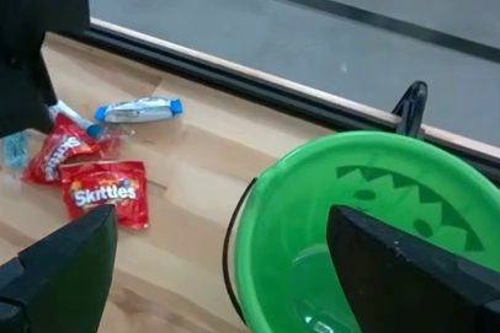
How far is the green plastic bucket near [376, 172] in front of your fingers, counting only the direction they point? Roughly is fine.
Still 6 in.

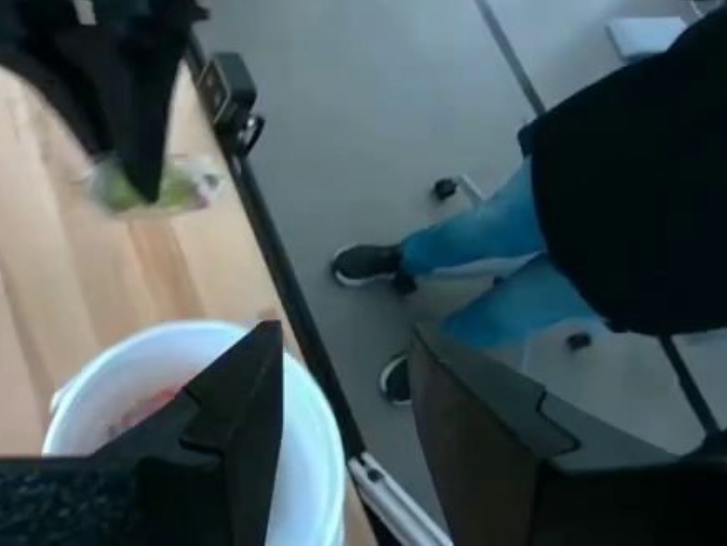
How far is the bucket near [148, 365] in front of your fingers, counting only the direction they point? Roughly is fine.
Still 6 in.

